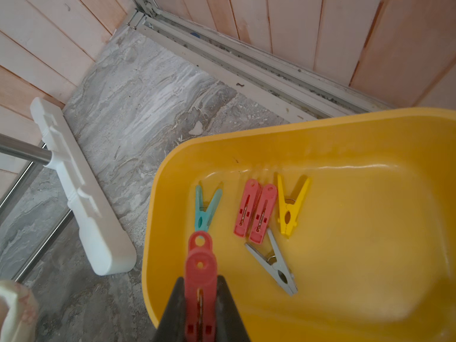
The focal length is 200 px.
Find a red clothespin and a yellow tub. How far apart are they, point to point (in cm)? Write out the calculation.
Red clothespin: at (200, 279), depth ≈ 7.9 cm
Yellow tub: at (389, 250), depth ≈ 16.3 cm
Difference in the image plane ≈ 15.7 cm
Depth difference = 16.3 - 7.9 = 8.4 cm
Straight-line distance = √(difference in the image plane² + depth difference²) = √(15.7² + 8.4²) = 17.8 cm
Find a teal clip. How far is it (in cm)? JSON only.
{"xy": [204, 216], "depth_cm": 22.8}
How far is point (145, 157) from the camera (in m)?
0.307
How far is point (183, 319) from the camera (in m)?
0.069
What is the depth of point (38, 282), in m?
0.341
